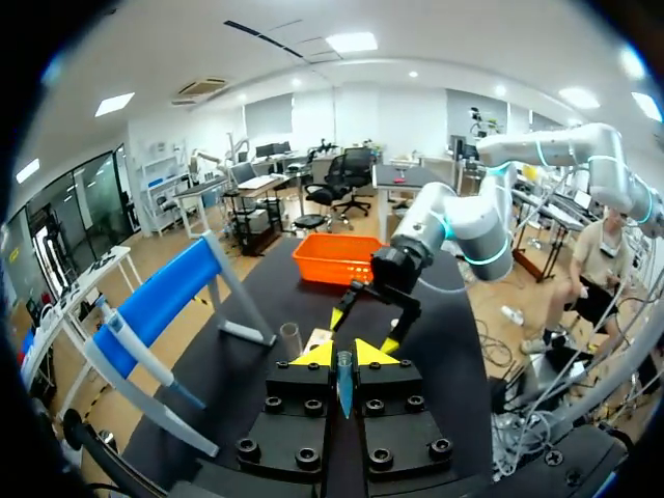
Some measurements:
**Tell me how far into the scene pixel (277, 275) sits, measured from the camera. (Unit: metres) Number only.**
0.68

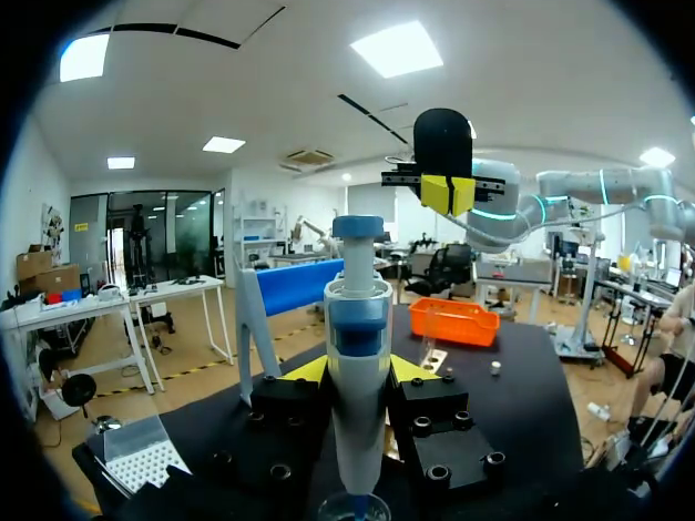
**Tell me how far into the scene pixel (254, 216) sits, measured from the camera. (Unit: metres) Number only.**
4.53

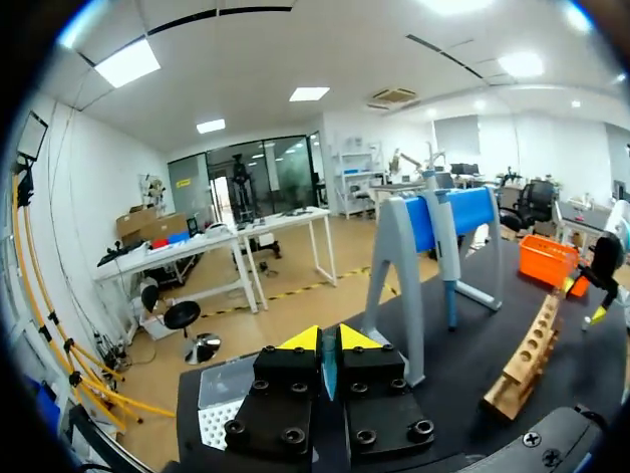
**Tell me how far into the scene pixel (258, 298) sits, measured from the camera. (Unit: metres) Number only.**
2.04

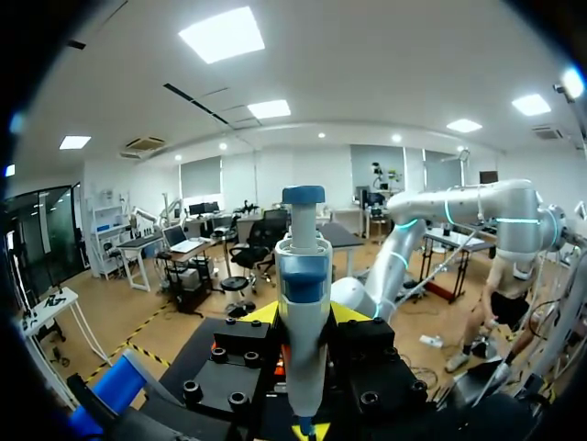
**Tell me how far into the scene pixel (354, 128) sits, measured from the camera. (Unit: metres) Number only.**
3.45

